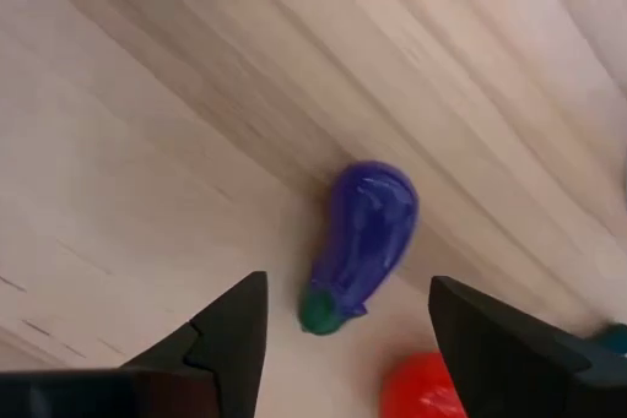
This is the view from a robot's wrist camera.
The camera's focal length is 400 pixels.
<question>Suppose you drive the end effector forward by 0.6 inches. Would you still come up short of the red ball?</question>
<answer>yes</answer>
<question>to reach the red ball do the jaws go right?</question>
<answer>yes</answer>
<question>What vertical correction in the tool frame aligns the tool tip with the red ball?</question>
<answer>To bring the jaws onto the red ball vertically in the wrist view, the gripper should travel 3.0 inches down.</answer>
